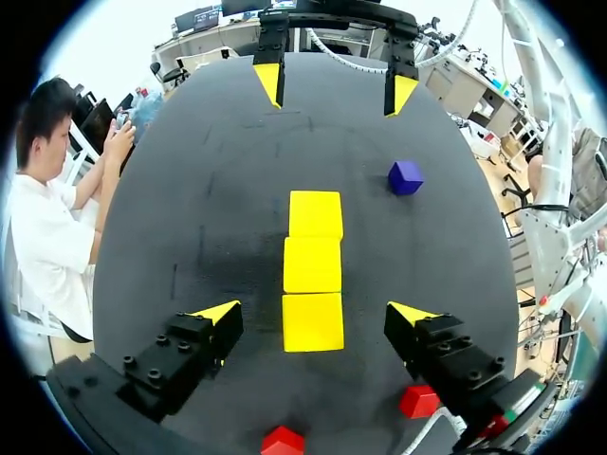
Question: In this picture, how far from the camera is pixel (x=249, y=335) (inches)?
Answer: 6 in

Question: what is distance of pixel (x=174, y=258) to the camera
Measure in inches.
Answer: 7 in

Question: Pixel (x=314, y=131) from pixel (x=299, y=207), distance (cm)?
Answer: 20 cm

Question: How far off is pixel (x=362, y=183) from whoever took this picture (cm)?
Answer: 23 cm

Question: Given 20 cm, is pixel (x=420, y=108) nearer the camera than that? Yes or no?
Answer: No

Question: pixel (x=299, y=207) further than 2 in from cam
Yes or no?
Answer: Yes

